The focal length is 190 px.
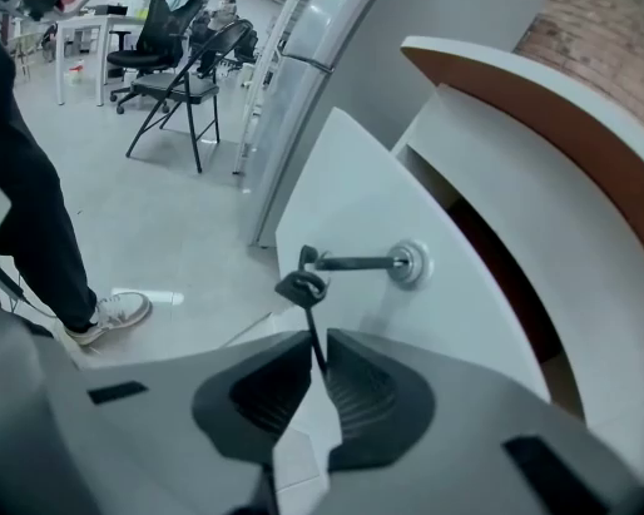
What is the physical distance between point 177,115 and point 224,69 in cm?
345.9

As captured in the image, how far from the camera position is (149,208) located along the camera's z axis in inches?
25.15

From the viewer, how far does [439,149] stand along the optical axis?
141 mm

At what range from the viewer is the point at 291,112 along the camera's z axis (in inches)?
14.28

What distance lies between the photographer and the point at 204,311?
0.57 meters

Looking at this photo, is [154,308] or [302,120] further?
[154,308]

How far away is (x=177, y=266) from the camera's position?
0.59 meters

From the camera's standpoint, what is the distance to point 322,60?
269mm

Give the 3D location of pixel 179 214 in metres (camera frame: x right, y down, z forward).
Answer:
(-0.625, -0.171, 0.696)

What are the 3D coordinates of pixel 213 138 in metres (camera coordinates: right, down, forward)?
(-0.802, -0.851, 1.097)

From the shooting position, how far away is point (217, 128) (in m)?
1.01

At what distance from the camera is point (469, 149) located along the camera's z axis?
117mm

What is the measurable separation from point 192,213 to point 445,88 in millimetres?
933

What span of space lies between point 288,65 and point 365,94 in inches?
10.51

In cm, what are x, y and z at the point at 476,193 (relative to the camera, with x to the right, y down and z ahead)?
(12.0, -4.6, 11.6)

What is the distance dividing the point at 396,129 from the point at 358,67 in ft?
0.74

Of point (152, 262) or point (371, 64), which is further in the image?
point (152, 262)

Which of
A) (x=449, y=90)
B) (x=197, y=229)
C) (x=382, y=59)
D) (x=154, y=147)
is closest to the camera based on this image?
(x=449, y=90)

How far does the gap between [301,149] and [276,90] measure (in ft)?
0.92

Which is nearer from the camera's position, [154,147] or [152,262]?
[152,262]

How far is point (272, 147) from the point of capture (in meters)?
0.45

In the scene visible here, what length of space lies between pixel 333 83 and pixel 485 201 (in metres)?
0.42

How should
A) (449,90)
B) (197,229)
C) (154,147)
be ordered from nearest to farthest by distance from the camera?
(449,90) < (197,229) < (154,147)
